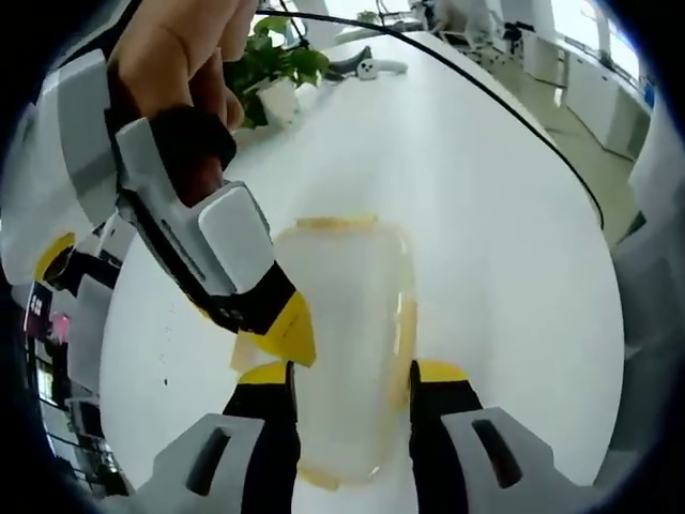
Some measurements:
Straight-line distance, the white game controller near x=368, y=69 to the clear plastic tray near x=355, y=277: 56 cm.
